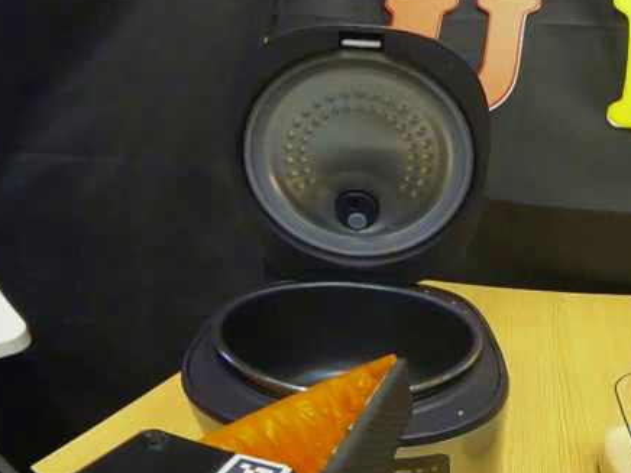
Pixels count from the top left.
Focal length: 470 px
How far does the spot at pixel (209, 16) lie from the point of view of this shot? 0.836 metres
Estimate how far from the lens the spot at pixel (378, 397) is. 0.123 metres
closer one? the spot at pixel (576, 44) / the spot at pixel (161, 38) the spot at pixel (576, 44)
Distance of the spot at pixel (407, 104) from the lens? 0.331 metres
